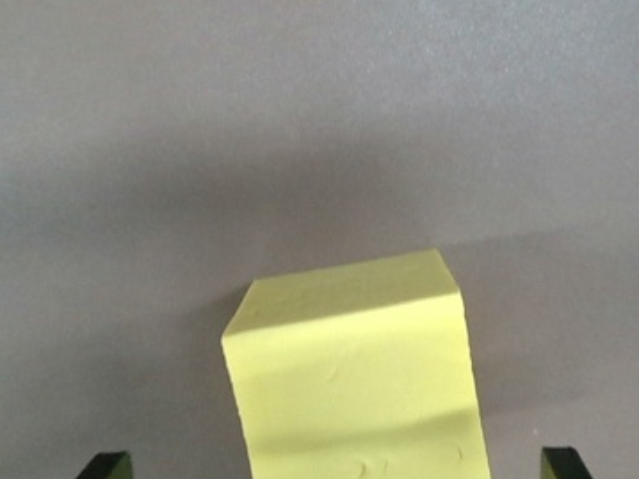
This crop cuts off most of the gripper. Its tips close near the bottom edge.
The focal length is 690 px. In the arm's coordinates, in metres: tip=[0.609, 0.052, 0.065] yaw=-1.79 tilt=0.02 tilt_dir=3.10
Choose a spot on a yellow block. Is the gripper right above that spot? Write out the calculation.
Yellow block: at (346, 358)
Going straight down, the gripper lands at: (340, 434)
Gap right in the image ≈ 0.002 m
Gap up in the image ≈ 0.021 m
Image right, in the arm's axes = (cos(yaw), sin(yaw)) = (cos(-1.79), sin(-1.79)) = (-0.217, -0.976)
Image up, in the arm's axes = (-sin(yaw), cos(yaw)) = (0.976, -0.217)
Move = gap right × image right + gap up × image up = 0.002 × (-0.217, -0.976) + 0.021 × (0.976, -0.217) = (0.020, -0.007) m
Target = tip + move = (0.609, 0.052) + (0.020, -0.007) = (0.629, 0.045) m
Distance to move = √(0.020² + (-0.007)²) = 0.021 m
Lined up (within 0.02 m)? 0.021 ≥ 0.02, so no
